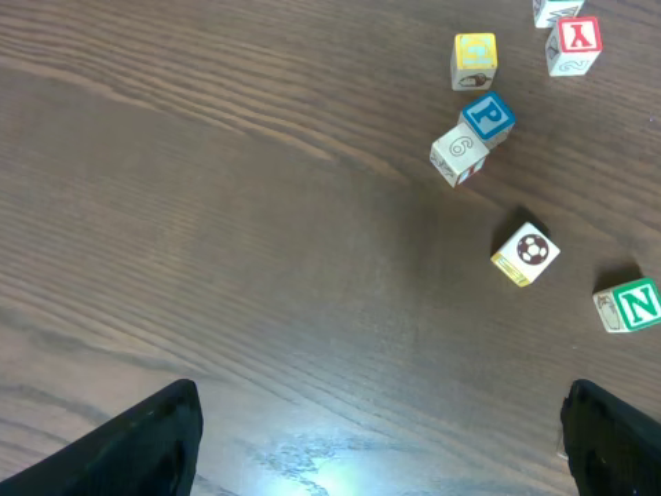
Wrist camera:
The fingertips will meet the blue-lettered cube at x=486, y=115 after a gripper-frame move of 80 mm right, 16 mm up and 264 mm forward.
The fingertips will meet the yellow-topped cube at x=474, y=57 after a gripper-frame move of 73 mm right, 54 mm up and 294 mm forward.
